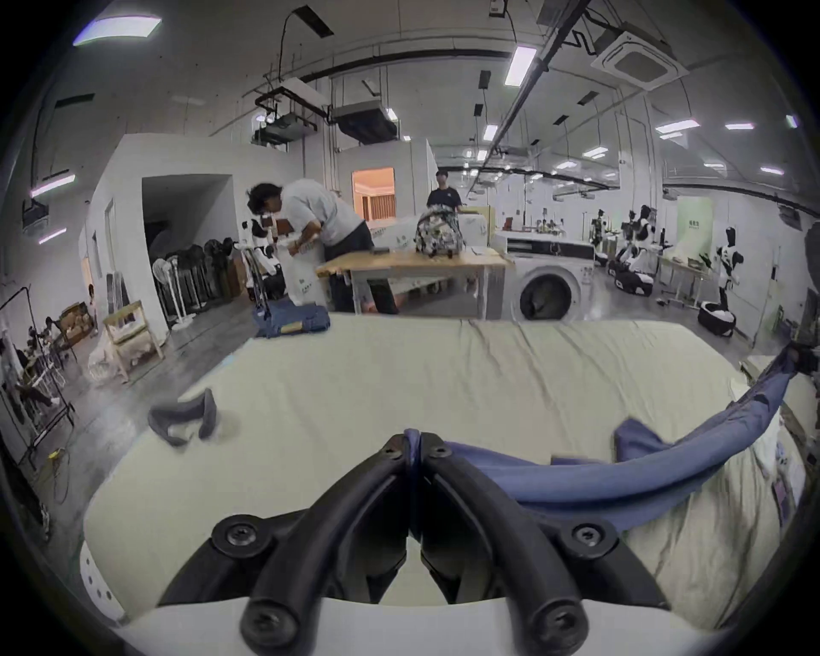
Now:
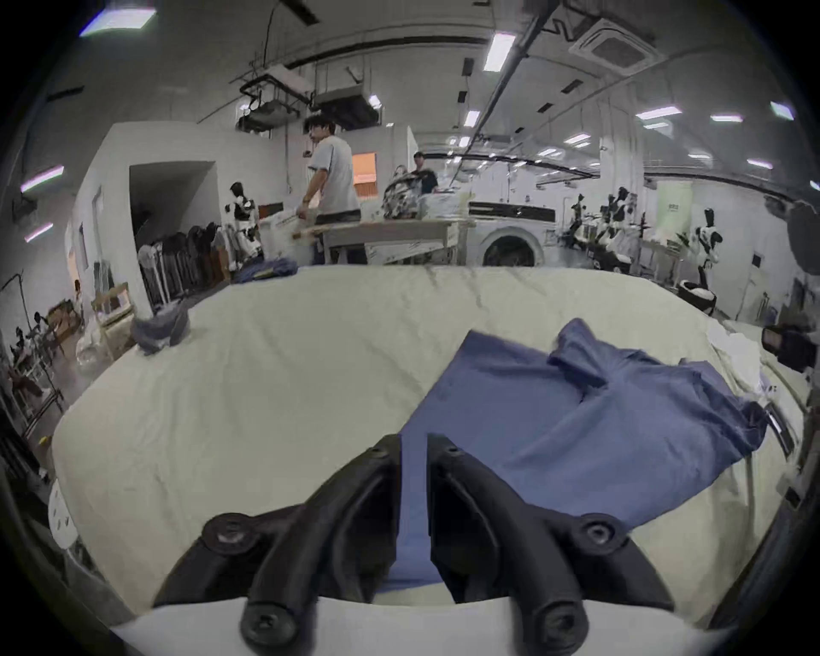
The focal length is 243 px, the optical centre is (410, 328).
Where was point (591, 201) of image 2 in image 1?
[611, 216]
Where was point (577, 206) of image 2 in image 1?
[597, 222]
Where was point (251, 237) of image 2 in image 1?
[269, 254]
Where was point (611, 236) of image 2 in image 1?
[634, 255]
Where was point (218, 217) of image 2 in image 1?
[234, 232]
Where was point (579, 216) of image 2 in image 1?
[599, 232]
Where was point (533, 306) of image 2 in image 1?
[595, 395]
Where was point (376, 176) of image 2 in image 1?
[394, 189]
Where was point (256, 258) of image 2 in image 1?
[275, 277]
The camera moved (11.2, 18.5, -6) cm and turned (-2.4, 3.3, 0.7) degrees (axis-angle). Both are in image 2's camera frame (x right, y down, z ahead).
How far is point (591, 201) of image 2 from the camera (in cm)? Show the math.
In image 1: (611, 216)
Lens distortion: too large to triangulate
Depth ≈ 468.0 cm
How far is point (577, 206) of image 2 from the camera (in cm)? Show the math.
In image 1: (597, 222)
Lens distortion: too large to triangulate
Depth ≈ 498.4 cm
